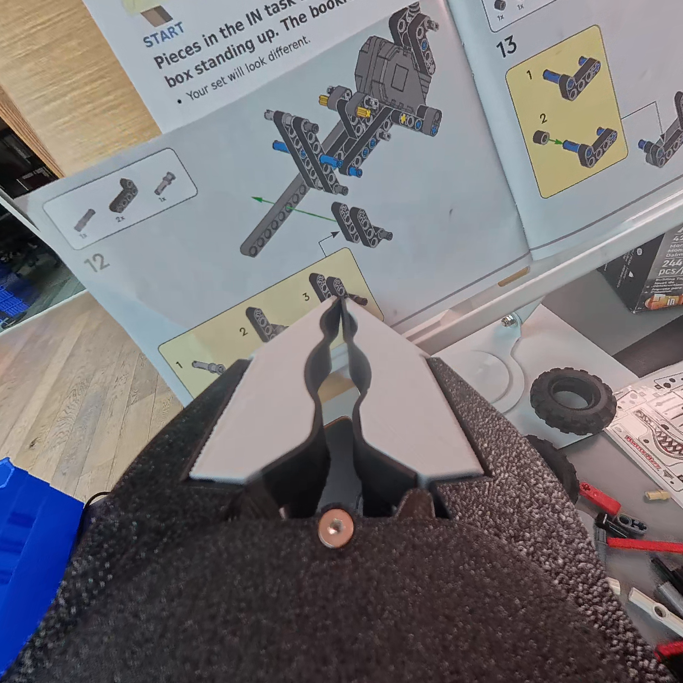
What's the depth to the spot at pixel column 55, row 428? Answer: 174.8 cm
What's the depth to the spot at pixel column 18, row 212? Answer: 266.8 cm
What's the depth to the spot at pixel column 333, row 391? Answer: 15.5 cm
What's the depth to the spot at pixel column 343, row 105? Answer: 12.8 cm
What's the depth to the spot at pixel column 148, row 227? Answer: 12.5 cm
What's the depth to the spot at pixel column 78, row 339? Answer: 246.9 cm
